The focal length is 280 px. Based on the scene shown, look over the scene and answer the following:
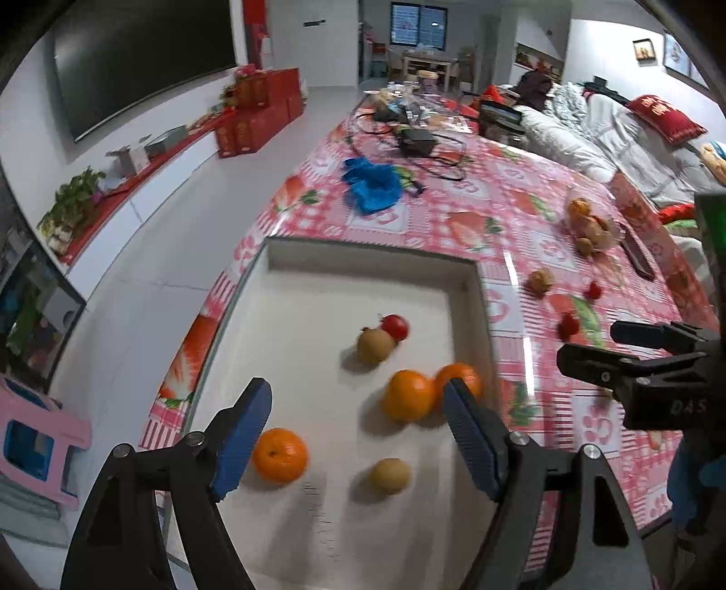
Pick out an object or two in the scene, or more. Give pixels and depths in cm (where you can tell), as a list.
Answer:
- pink stool [32, 445]
- white tray [318, 259]: 26.9 cm
- blue cloth [372, 189]: 36.2 cm
- red tomato [395, 327]: 21.5 cm

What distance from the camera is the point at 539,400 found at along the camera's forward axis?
7.70 inches

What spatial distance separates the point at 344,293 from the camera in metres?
0.26

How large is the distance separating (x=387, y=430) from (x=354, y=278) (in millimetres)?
147

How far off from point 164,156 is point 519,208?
186.4 centimetres

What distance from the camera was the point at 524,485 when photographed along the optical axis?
53 millimetres

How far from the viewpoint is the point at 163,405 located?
0.17m

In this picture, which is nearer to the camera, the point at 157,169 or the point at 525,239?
the point at 525,239

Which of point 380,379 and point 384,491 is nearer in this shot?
point 384,491

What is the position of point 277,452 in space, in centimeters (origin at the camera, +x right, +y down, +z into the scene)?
(-4.7, 8.5, 14.6)

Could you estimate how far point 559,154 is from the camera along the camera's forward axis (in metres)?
1.20

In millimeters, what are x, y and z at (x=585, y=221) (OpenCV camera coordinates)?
(346, -133, 299)

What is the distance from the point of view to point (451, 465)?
16.8 cm

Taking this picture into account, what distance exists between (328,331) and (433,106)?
3.224ft

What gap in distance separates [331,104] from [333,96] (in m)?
0.56

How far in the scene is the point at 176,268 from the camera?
106.1 cm

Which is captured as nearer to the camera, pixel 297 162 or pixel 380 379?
pixel 380 379

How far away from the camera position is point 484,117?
78.6 centimetres
